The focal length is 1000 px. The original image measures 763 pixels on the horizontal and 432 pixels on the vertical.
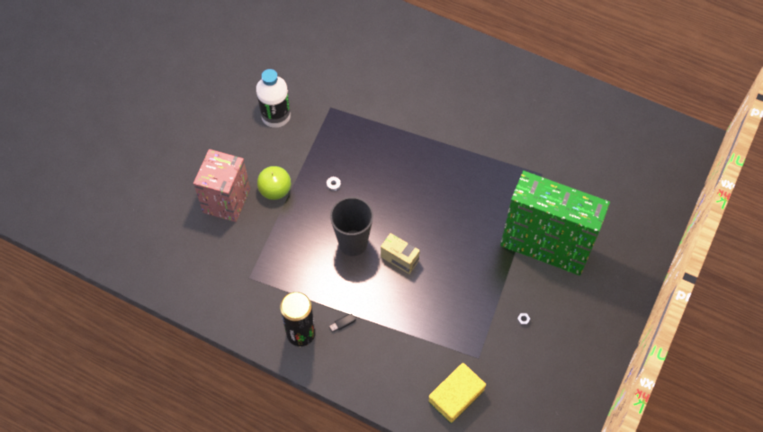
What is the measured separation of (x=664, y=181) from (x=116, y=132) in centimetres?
109.8

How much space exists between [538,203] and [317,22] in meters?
0.706

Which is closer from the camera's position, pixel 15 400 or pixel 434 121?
pixel 434 121

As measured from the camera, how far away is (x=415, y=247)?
185.0cm

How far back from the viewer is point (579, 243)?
5.815 feet

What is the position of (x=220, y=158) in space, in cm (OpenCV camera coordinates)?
(-29.8, -10.6, 185.8)

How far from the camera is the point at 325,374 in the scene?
178.5 cm

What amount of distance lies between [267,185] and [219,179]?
105 millimetres

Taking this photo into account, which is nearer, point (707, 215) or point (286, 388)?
point (707, 215)

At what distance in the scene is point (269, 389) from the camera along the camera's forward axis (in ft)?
8.732

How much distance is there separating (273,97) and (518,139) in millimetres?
498

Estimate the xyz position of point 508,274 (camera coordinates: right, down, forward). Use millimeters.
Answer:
(239, 109, 1878)

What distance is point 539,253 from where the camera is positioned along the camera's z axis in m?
1.864

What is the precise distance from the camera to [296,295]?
5.613ft

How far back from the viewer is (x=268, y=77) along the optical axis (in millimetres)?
1919

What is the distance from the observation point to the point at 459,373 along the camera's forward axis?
174.9 cm

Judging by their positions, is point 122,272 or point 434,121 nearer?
point 122,272
